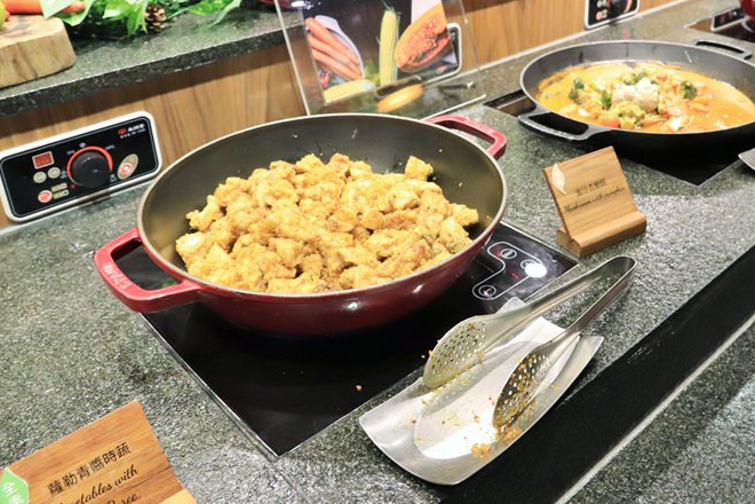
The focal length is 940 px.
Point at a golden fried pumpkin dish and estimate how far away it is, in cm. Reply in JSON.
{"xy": [324, 227], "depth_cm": 76.2}
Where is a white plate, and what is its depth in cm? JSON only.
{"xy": [469, 409], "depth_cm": 66.3}
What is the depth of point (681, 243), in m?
0.863
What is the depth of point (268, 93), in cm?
106.8
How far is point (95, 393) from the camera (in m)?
0.688
